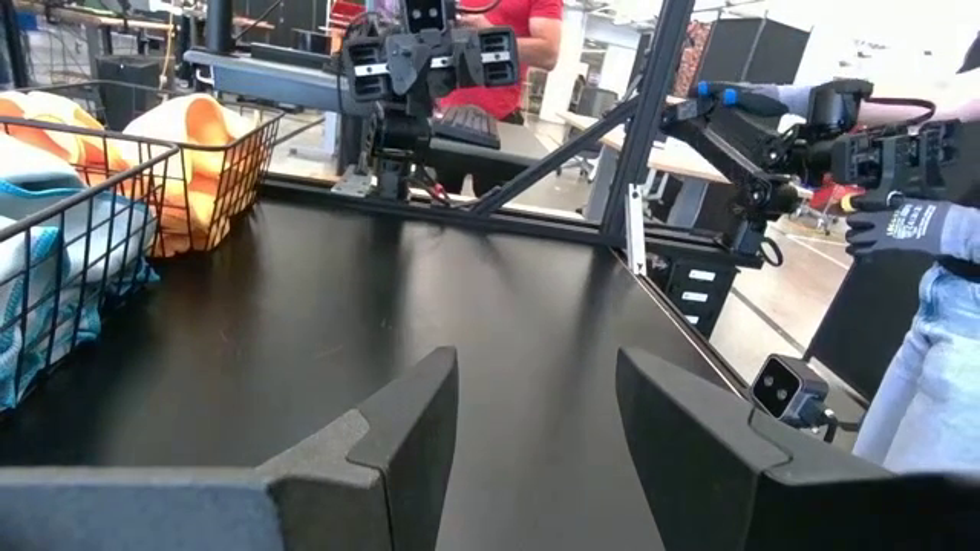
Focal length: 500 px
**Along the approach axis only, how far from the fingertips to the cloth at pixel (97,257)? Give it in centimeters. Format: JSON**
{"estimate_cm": 22}

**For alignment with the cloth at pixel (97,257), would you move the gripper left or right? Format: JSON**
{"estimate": "left"}

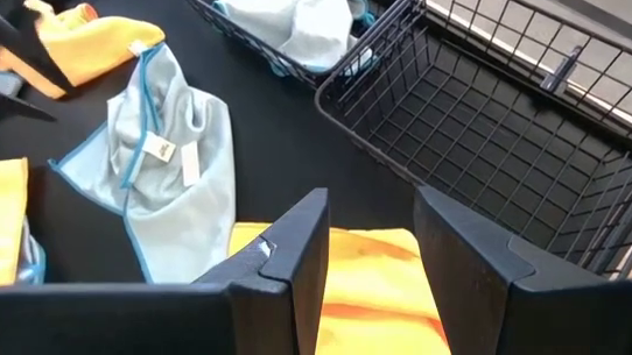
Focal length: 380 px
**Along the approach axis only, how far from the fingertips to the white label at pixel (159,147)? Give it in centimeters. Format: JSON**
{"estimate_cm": 32}

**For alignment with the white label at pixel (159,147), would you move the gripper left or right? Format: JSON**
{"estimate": "left"}

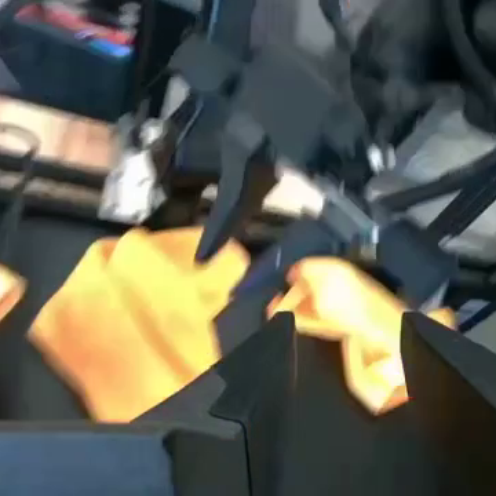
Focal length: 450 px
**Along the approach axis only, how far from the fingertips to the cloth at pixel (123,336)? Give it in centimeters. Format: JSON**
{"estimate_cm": 28}

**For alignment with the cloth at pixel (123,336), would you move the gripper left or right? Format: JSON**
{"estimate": "left"}

